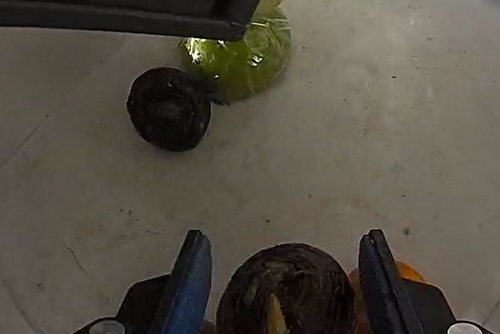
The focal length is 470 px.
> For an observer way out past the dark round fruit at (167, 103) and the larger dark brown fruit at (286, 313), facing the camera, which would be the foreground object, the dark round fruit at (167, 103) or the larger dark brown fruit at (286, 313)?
the dark round fruit
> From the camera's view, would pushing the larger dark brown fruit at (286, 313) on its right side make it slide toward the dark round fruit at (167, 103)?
yes
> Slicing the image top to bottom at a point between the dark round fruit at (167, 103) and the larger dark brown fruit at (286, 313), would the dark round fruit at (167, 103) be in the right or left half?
left
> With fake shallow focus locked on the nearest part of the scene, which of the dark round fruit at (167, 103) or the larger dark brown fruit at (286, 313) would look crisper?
the larger dark brown fruit
